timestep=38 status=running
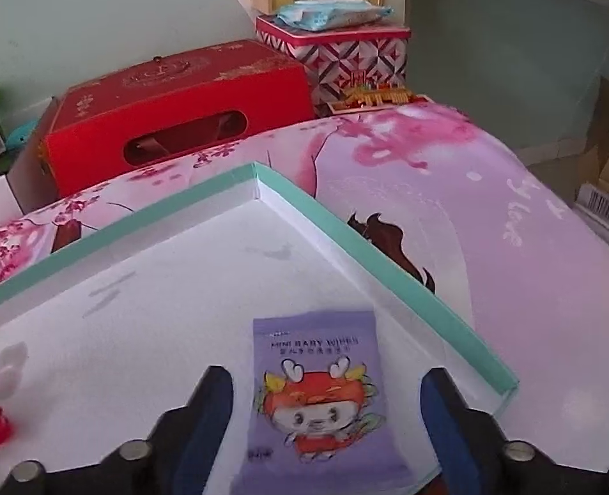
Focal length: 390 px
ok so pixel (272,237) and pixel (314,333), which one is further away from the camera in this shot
Pixel (272,237).
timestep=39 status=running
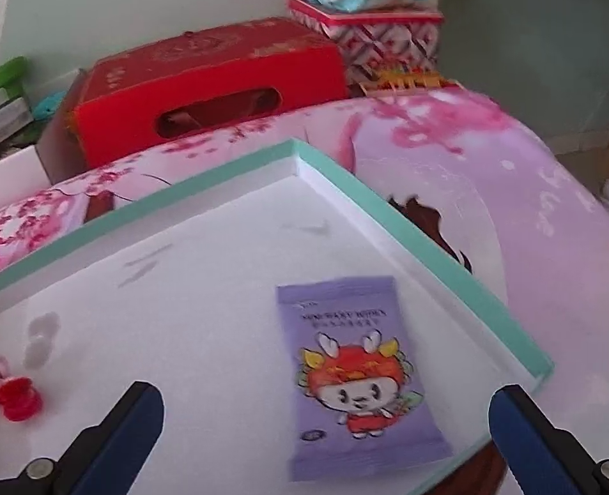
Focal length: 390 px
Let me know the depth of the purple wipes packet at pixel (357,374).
6.3 inches.
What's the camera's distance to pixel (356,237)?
9.6 inches.
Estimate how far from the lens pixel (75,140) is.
18.1 inches.
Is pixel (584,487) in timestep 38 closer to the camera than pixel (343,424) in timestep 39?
Yes.
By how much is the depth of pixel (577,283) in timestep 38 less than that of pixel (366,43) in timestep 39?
11.8 inches.
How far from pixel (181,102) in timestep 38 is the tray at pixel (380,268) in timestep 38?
13.4 inches.
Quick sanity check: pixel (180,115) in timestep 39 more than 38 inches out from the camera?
No.
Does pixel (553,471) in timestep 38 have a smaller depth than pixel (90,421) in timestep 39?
Yes.
